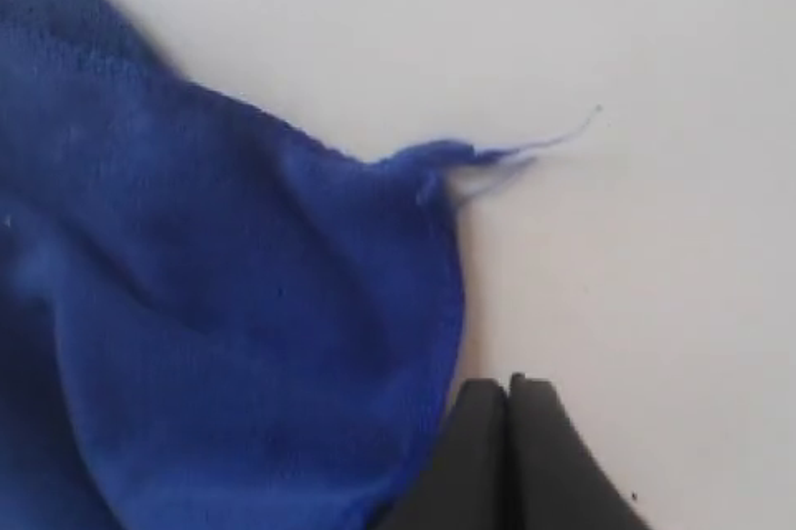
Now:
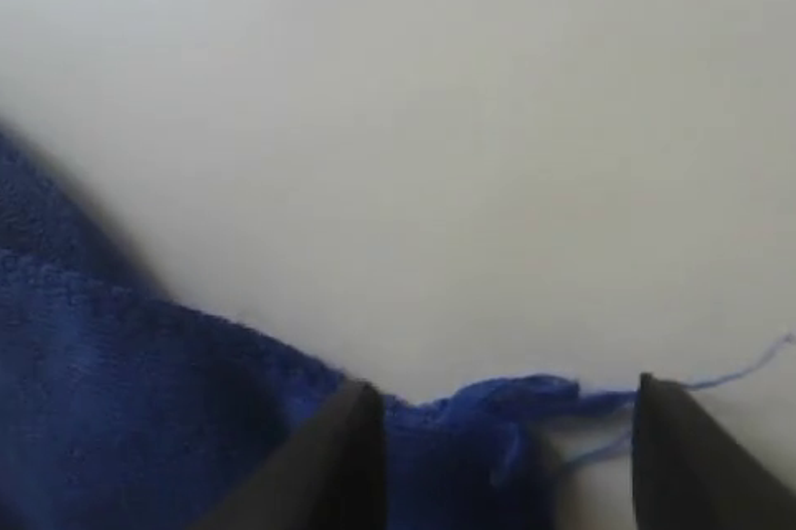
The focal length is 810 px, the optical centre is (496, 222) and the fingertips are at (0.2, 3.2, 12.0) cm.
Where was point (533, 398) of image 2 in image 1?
[444, 155]
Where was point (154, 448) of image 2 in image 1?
[194, 182]
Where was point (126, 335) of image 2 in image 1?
[170, 106]
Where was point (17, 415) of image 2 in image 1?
[95, 159]
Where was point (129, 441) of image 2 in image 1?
[176, 177]
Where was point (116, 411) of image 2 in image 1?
[166, 157]
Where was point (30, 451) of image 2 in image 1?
[105, 183]
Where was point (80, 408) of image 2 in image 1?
[139, 155]
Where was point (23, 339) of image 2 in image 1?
[96, 108]
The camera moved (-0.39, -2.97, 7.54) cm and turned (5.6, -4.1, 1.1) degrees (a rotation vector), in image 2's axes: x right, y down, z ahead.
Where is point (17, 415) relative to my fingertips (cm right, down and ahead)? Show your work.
Same point in image 1: (95, 159)
Lens distortion: small
Without the rotation = (95, 159) rotated by (-5.6, 4.1, -1.1) degrees = (165, 246)
Shift in y = 246 - 415 = -169 px
Pixels from centre = 246 - 222 = 24 px
Depth = (focal length · move down - pixels from centre · move ahead) / shift = (810 · (-2.97) - 24 · 7.54) / (-169) = (-2405.7 - 180.96) / (-169) = -2586.66 / (-169) = 15.3 cm
Right of the camera ≈ -8.9 cm
Down from the camera ≈ 3.6 cm
From the fingertips = (right, down, depth) - fingertips = (-8.9, 3.6, 15.3) - (0.2, 3.2, 12.0) = (-9.1, 0.4, 3.3) cm
Between the fingers? no
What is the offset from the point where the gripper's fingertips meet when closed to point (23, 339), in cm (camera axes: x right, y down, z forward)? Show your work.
Same point in image 1: (96, 108)
Lens distortion: small
Without the rotation = (96, 108) rotated by (-5.6, 4.1, -1.1) degrees = (167, 197)
Shift in x = 167 - 23 = 144 px
Pixels from centre = 167 - 496 = -329 px
Depth = (focal length · move right - pixels from centre · move ahead) / shift = (810 · (-0.39) - (-329) · 7.54) / 144 = (-315.9 - (-2480.66)) / 144 = 2164.76 / 144 = 15.0 cm
Right of the camera ≈ -8.6 cm
Down from the camera ≈ 2.1 cm
From the fingertips = (right, down, depth) - fingertips = (-8.6, 2.1, 15.0) - (0.2, 3.2, 12.0) = (-8.8, -1.1, 3.0) cm
Between the fingers? no
